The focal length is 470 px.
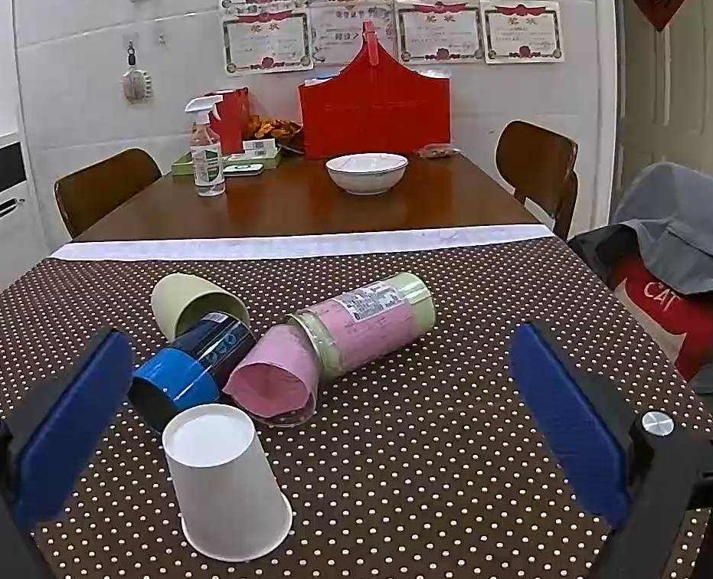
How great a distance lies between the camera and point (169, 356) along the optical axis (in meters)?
0.35

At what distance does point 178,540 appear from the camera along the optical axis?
0.880ft

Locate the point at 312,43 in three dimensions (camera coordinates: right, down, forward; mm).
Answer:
(-127, -741, 1288)

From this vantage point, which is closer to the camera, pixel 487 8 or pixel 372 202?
pixel 372 202

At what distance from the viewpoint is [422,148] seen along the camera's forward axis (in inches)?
49.50

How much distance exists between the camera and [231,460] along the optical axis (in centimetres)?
23.1

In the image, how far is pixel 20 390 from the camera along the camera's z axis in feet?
1.27

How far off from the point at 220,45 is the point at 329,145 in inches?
19.40

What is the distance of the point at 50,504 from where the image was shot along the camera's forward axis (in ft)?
0.23

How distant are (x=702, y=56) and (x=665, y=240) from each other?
1.66m

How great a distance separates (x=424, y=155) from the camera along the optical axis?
121.1cm

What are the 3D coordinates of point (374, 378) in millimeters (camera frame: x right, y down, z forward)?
(17, 81, 423)

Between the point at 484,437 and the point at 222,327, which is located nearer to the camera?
the point at 484,437

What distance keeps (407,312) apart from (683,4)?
2.24m

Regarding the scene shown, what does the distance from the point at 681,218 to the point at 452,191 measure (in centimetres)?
45.3

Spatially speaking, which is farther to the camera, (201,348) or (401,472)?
(201,348)

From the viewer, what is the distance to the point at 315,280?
0.60 m
